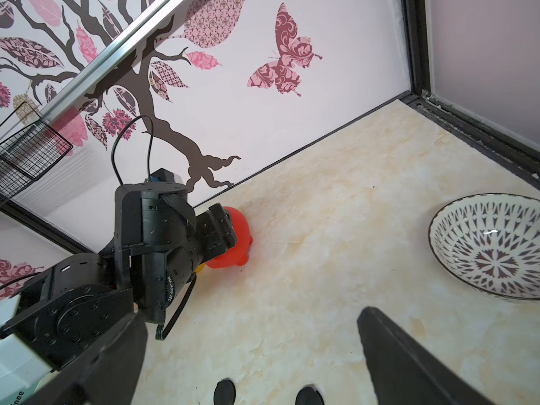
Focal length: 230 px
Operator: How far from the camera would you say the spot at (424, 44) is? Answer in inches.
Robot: 20.7 inches
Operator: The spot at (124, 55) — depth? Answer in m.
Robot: 0.471 meters
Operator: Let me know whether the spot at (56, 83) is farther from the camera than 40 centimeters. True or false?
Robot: true
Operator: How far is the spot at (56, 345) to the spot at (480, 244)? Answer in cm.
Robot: 45.1 centimeters
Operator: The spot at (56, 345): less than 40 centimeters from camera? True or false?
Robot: true
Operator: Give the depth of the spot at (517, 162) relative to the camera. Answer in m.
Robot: 0.385 meters
